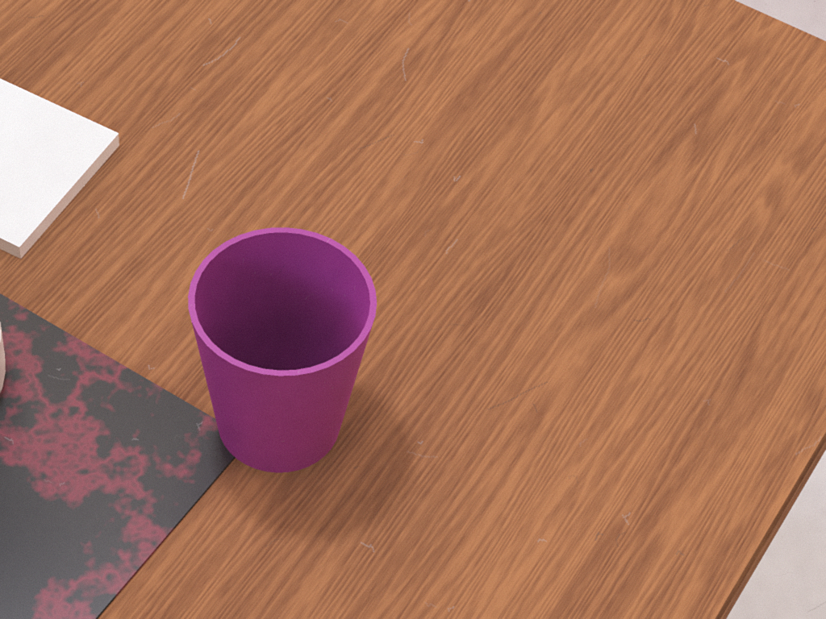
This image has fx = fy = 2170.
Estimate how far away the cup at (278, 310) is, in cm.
107.1
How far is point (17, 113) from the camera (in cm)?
116.6
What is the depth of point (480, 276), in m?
1.130
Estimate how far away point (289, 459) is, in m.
1.034
